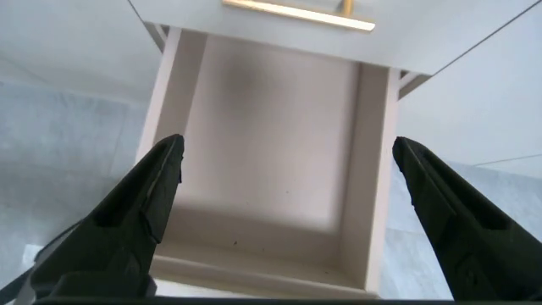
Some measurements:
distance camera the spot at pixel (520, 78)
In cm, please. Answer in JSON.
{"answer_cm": 40.0}

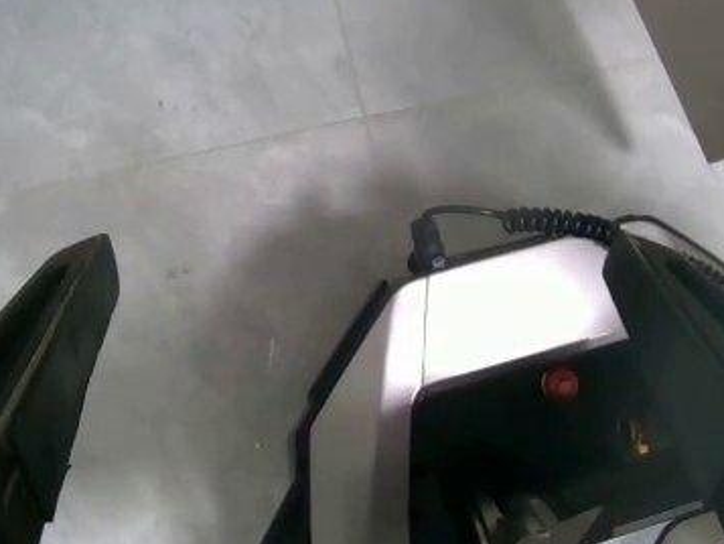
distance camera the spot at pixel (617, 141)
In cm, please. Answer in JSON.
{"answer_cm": 86.8}

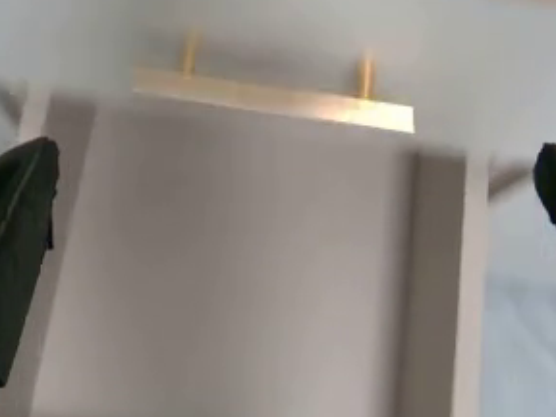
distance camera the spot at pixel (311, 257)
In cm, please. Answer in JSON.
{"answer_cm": 60.4}

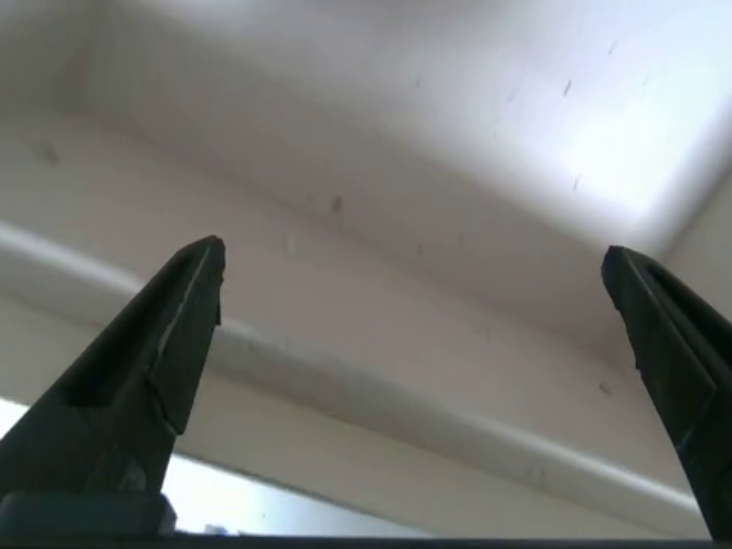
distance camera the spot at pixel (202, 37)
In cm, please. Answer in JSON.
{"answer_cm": 24.3}

